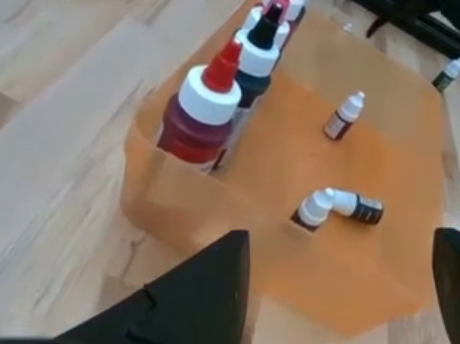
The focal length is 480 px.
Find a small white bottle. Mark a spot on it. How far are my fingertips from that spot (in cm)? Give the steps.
Where the fingertips would meet: pixel (346, 253), depth ≈ 11.0 cm
Small white bottle: pixel (346, 114), depth ≈ 40.7 cm
Forward = object depth − fingertip depth = 40.7 − 11.0 = 29.7 cm
Right of the fingertips ≈ 2.8 cm
Down from the fingertips ≈ -6.6 cm
Straight-line distance = √(forward² + right² + down²) = √(29.7² + 2.8² + (-6.6)²) = 30.6 cm
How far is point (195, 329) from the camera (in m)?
0.070
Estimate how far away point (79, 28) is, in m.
0.361
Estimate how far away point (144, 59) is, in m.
0.374
